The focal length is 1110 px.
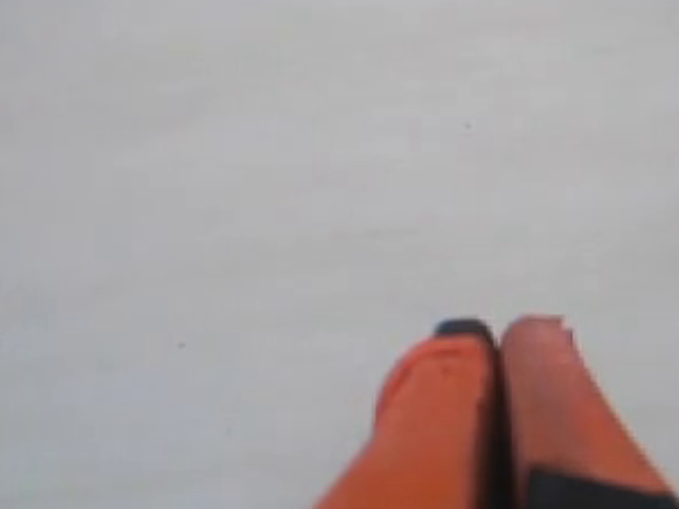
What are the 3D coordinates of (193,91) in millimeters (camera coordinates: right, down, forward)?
(-65, -73, 508)

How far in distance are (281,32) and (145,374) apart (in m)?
0.22

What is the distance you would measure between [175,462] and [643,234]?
0.578 feet

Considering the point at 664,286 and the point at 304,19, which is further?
the point at 304,19

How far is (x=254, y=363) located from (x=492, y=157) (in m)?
0.13

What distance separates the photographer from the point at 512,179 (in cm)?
43.0

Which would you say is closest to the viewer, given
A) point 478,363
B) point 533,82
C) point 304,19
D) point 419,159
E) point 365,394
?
point 478,363

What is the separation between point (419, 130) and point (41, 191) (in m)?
0.15

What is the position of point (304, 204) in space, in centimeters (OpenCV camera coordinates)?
(-1.3, -1.9, 43.4)

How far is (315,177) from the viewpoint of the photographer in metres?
0.45

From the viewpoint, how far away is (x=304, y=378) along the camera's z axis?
367mm

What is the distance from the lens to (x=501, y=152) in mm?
445

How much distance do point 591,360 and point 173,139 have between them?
0.694ft

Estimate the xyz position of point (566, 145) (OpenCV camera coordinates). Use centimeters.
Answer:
(9.1, -4.3, 44.2)

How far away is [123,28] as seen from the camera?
56.0 centimetres

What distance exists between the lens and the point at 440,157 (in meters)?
0.45

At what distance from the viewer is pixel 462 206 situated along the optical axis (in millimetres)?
422

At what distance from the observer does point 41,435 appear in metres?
0.36

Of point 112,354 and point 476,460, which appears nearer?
point 476,460

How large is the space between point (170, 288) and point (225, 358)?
0.04m

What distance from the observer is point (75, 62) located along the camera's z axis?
0.54 meters

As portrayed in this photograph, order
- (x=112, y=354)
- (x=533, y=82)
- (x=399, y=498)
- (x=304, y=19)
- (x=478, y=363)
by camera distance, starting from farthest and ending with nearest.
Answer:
(x=304, y=19) > (x=533, y=82) > (x=112, y=354) > (x=478, y=363) > (x=399, y=498)

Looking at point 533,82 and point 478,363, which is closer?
point 478,363
